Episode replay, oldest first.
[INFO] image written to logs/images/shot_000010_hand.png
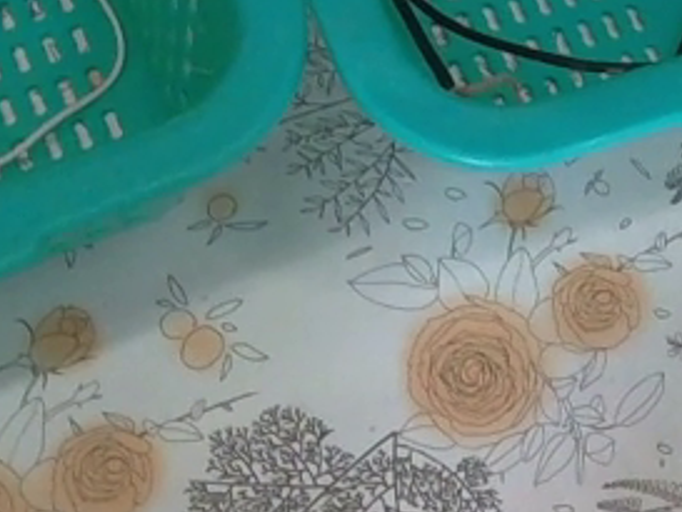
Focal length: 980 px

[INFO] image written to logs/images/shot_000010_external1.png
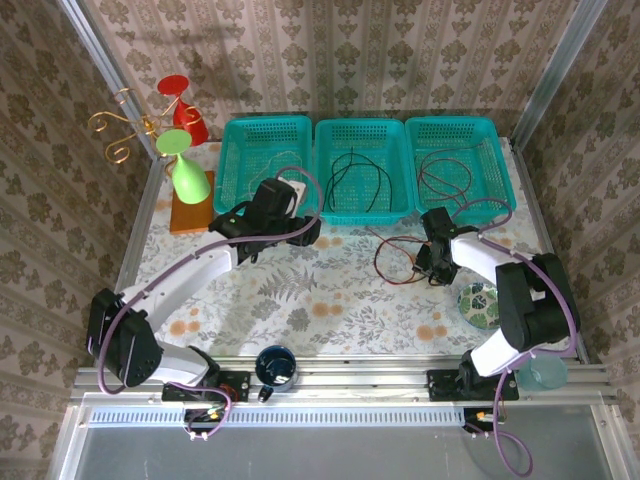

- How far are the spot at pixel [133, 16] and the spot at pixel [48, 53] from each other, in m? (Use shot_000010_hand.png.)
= 0.029
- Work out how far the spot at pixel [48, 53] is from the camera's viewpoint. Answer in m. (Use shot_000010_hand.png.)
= 0.311
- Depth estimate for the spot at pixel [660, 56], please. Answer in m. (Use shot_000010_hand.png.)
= 0.305
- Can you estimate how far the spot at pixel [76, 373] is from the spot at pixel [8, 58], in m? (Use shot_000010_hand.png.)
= 0.099
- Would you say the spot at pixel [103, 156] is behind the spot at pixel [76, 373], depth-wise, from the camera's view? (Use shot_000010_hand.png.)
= No
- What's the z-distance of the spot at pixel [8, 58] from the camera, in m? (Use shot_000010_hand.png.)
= 0.308
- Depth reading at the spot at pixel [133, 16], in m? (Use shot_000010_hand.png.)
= 0.305
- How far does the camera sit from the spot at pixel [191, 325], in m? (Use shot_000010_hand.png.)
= 0.285
